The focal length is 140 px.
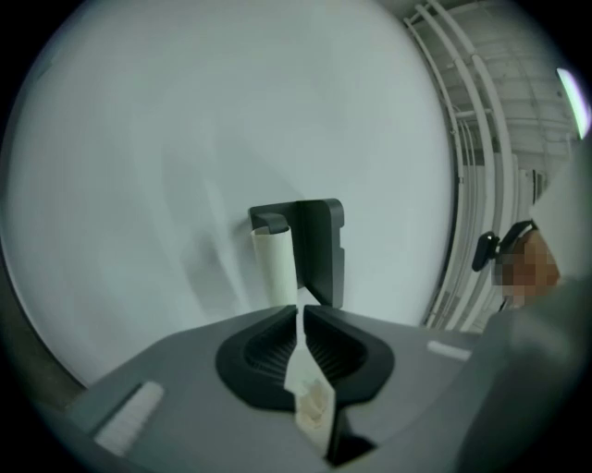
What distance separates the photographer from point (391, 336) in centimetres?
5.4

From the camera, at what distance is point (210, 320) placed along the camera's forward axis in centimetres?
20.5

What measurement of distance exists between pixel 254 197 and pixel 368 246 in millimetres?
246

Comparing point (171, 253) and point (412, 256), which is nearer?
point (171, 253)

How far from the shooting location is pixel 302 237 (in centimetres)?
22.8

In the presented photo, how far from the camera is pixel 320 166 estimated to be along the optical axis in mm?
224

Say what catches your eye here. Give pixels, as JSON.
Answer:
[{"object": "paper scrap", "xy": [311, 397]}]

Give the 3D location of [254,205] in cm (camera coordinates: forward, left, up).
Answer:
(20.2, 6.4, 4.6)

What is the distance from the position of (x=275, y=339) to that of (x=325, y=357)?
4.0 centimetres

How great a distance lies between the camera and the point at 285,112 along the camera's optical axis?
188 millimetres

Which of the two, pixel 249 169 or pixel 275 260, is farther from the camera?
pixel 249 169

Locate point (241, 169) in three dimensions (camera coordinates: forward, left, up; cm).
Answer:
(18.7, 8.2, 9.9)

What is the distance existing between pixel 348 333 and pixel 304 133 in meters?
0.27

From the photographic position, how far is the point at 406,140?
276mm

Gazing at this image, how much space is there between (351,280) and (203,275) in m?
0.28

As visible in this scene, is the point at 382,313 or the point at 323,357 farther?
the point at 382,313

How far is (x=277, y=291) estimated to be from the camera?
0.475 feet

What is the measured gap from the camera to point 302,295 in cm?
25.3
